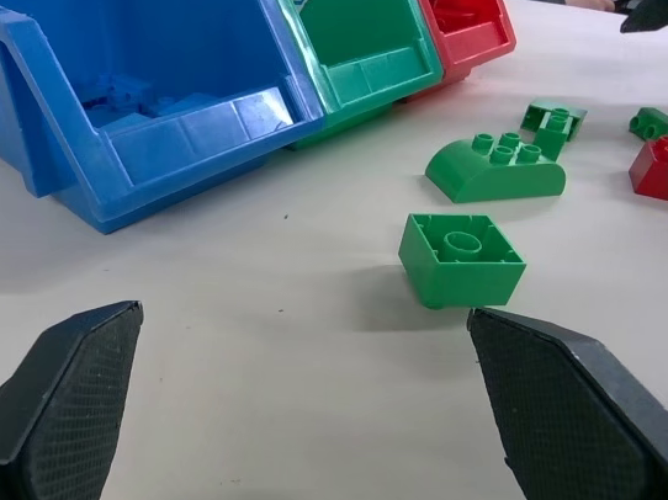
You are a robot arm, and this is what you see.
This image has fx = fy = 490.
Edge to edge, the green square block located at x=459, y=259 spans 4cm.
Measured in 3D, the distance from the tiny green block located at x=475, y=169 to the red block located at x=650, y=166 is 9cm.
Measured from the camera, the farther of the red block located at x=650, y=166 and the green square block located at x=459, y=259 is the red block.
